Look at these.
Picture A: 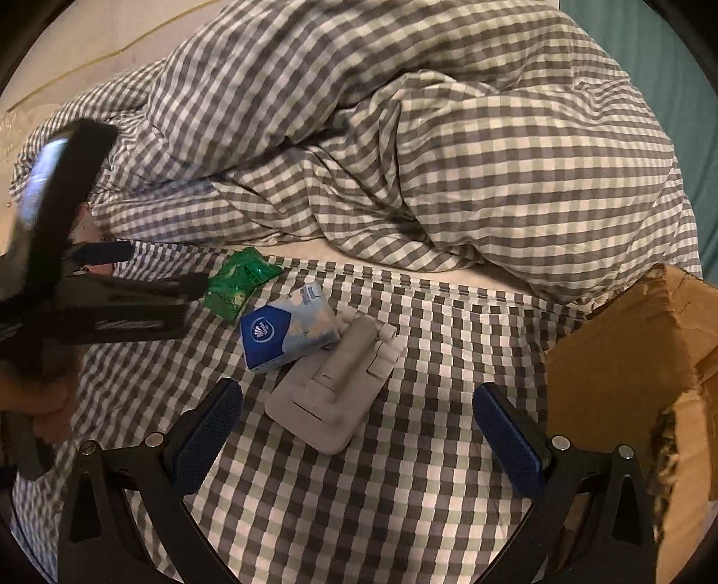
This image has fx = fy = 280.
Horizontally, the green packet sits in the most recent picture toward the left.
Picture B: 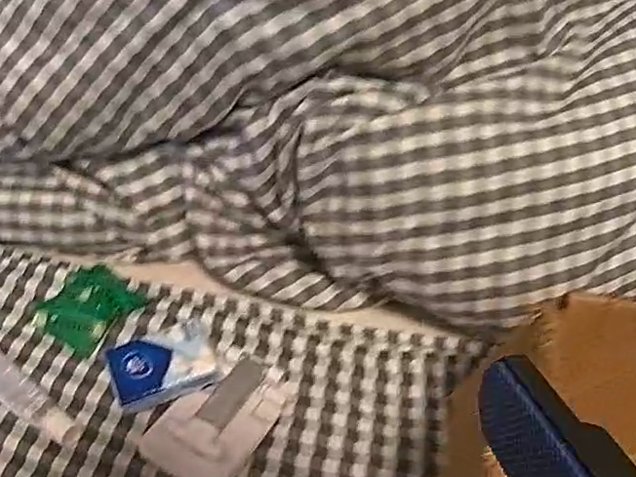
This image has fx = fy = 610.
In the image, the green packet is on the left.
